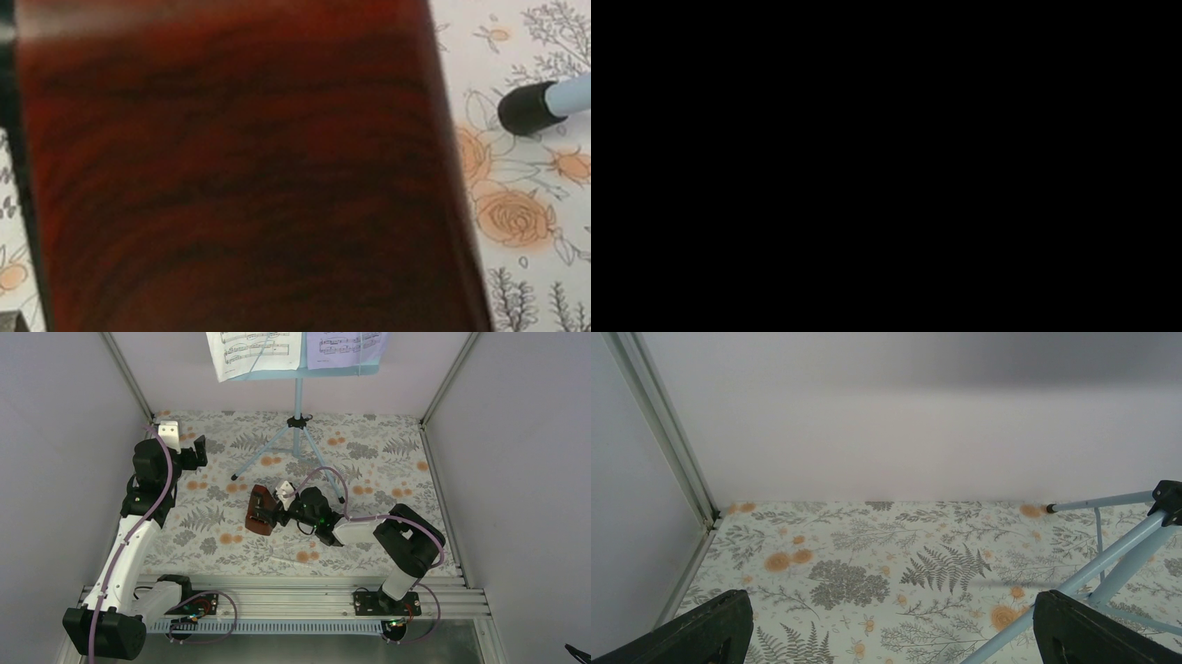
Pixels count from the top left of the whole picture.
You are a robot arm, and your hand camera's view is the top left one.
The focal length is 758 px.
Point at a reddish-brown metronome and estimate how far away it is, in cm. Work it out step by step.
Pixel: (225, 128)
Opposite edges: (23, 215), (452, 127)
Apparent span = sqrt((452 - 23)^2 + (215 - 127)^2) = 438 px
Real span: about 2.8 cm
Distance from the camera = focal length * real span / apparent span = 758 * 2.8 / 438 = 4.8 cm
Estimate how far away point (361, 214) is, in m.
0.050
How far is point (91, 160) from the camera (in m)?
0.047
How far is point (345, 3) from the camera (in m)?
0.045
